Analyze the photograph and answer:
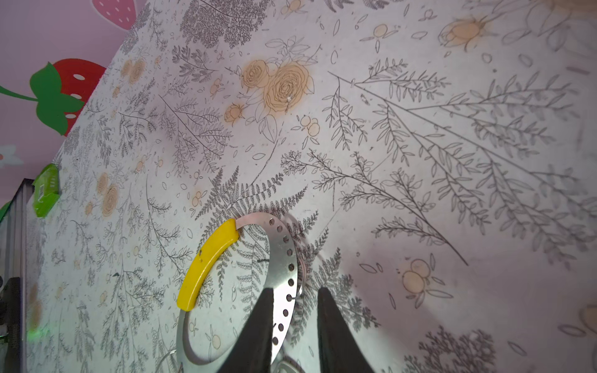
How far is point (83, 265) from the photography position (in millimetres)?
265

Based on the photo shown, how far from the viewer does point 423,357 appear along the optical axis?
0.10 m

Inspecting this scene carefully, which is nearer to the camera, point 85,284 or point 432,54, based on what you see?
point 432,54

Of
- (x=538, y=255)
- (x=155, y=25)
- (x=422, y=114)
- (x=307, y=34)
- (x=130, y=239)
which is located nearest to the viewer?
(x=538, y=255)

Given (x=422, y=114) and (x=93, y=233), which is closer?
(x=422, y=114)

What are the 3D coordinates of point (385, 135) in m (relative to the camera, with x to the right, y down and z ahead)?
(0.055, -0.027, 0.128)

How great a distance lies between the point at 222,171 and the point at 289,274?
10.4 centimetres

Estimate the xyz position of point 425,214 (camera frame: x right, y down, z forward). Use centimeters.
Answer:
(6.9, 1.6, 11.0)

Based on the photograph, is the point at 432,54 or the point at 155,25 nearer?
the point at 432,54

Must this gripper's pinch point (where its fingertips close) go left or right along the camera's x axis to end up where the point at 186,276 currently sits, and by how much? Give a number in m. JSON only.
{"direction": "left", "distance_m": 0.088}

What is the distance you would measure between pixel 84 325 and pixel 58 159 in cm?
32.2

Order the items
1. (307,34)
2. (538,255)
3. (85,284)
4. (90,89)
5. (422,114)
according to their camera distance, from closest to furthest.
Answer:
(538,255) → (422,114) → (307,34) → (85,284) → (90,89)

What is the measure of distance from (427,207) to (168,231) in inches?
8.52

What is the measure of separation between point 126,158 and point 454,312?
0.35 m

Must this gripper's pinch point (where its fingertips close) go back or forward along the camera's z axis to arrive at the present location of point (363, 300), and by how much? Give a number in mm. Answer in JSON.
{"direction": "forward", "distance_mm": 21}

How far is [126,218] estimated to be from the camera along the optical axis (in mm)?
241

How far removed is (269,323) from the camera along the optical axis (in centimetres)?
8.0

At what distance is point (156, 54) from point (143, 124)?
103mm

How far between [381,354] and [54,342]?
0.39 m

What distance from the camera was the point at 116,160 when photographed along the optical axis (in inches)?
11.20

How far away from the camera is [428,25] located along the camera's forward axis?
0.428 ft

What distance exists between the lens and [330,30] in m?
0.16

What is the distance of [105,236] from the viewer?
255 mm

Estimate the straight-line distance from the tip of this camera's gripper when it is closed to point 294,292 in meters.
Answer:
0.04

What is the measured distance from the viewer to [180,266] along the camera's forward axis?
0.19m

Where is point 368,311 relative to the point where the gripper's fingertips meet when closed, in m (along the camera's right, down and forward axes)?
(0.041, 0.015, 0.019)

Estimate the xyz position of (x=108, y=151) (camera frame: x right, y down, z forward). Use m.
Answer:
(-0.271, -0.042, 0.302)
